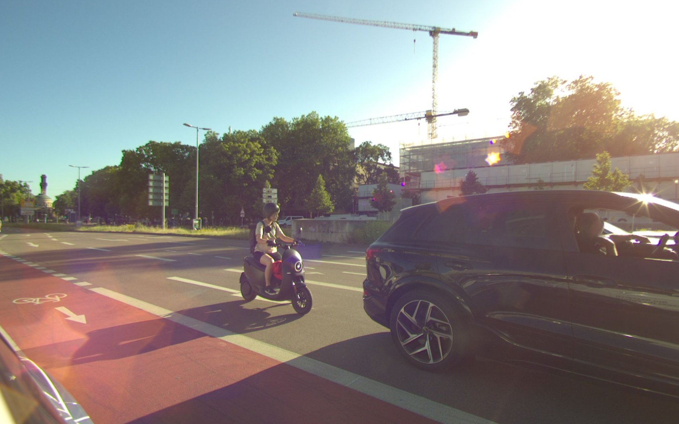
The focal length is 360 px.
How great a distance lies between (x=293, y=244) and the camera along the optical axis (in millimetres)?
5676

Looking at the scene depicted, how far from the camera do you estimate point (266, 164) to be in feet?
210

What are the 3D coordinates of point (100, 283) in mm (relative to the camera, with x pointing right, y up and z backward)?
(-5440, -1587, -8058)

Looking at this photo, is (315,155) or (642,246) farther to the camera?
(315,155)

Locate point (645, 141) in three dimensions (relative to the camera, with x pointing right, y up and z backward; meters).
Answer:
(45.95, 10.28, -54.17)

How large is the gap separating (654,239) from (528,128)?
55892 millimetres

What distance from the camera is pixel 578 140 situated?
180ft

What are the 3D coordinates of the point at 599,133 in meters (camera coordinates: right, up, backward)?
(33.63, 9.93, -46.44)

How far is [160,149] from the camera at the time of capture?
7519 centimetres

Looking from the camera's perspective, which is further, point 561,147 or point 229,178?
point 229,178

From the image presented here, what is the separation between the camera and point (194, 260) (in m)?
12.1

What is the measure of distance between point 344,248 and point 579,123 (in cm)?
4697

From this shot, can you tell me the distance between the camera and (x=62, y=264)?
1142 cm

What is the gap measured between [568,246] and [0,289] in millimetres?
10189

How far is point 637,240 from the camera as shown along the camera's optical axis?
12.1 feet

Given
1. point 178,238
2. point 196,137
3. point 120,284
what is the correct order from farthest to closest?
1. point 196,137
2. point 178,238
3. point 120,284

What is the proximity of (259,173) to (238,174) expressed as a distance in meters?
3.86

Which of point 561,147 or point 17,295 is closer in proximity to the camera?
point 17,295

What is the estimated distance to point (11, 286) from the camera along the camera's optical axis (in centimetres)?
782

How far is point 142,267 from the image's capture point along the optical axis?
34.8ft

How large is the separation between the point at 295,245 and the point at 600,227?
386 cm

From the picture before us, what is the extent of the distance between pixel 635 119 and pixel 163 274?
57.9m

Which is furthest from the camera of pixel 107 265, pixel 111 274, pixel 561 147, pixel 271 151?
pixel 271 151
